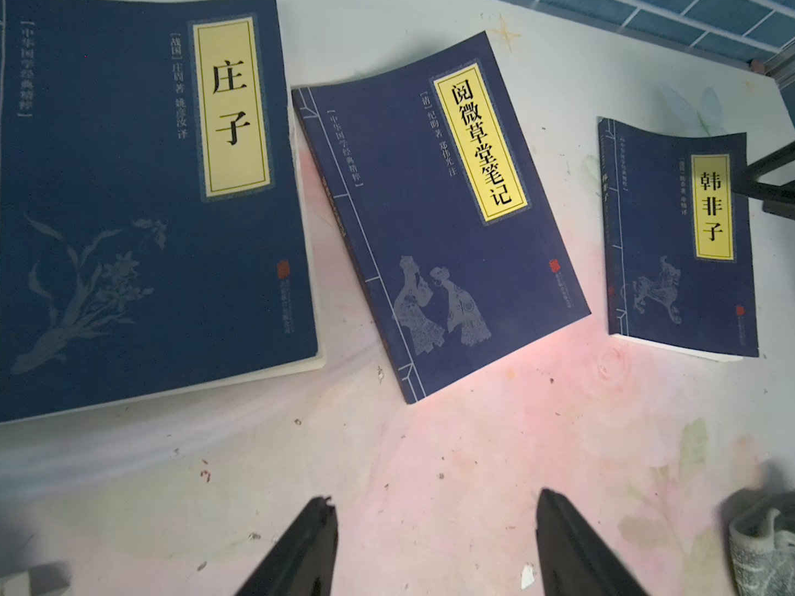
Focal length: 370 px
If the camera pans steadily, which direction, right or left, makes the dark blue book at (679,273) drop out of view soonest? left
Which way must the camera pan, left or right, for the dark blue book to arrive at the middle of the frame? right
